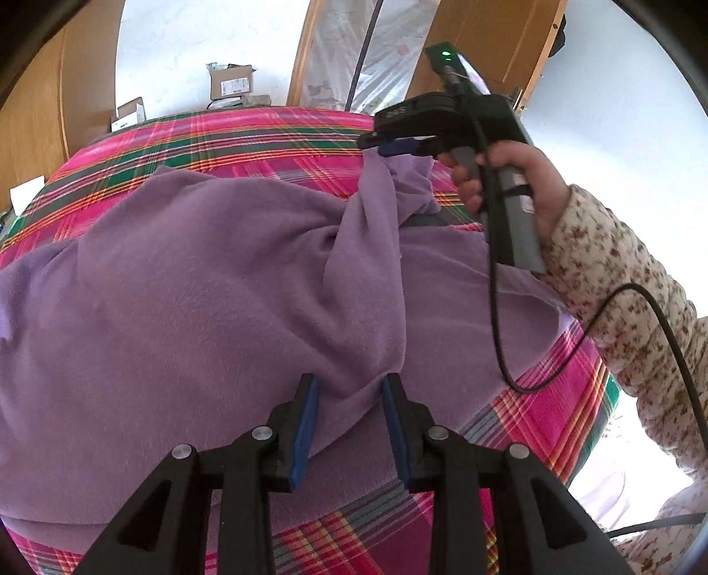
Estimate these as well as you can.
- how far is it the point at (164, 181) to the point at (363, 224)
1. 6.8 centimeters
2. 14.5 centimeters
- 2
- How far from the camera would you say the point at (570, 432) is?
1. 24.3 centimeters
2. 14.7 centimeters
3. 8.9 centimeters
- 2
- Measure the point at (570, 432) to the point at (125, 367), straight line.
1. 29.8 centimeters
2. 43.9 centimeters
- 1
- As seen in the photo, which lies farther from the camera: the point at (390, 94) or the point at (164, 181)?
1. the point at (164, 181)
2. the point at (390, 94)
- 2
- What's the distance from my viewpoint to the point at (421, 409)?
1. 9.1 centimeters
2. 12.9 centimeters
- 1
